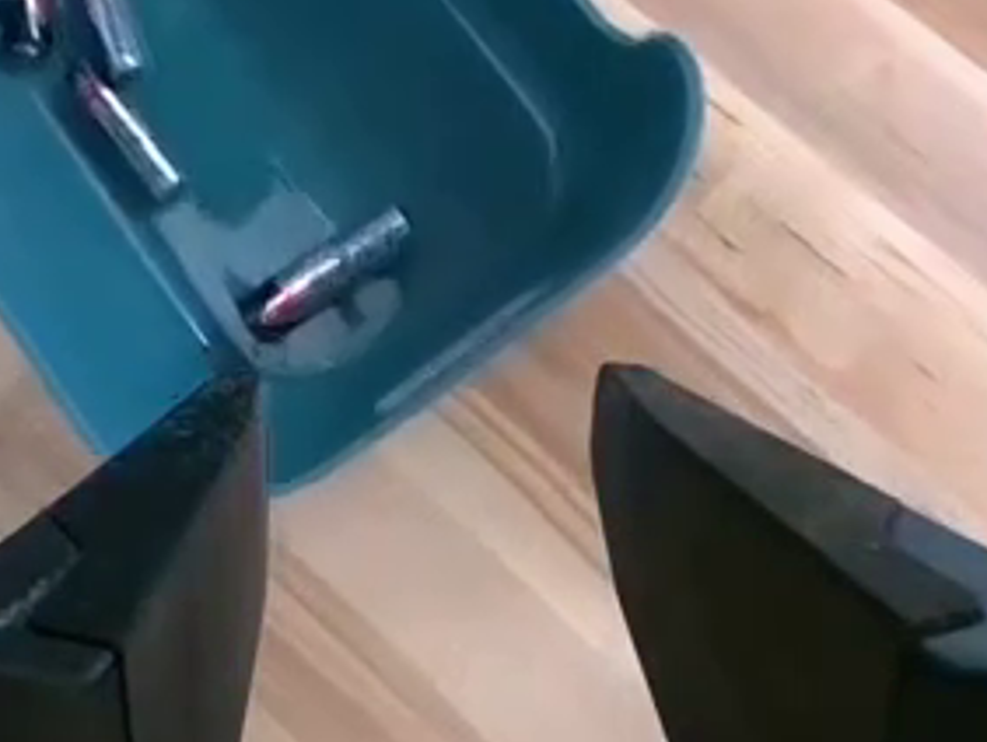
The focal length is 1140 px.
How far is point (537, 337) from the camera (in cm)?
30.2
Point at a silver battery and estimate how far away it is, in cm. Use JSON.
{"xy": [355, 257], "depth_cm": 30.7}
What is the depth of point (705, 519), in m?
0.080
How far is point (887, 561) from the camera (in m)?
0.066
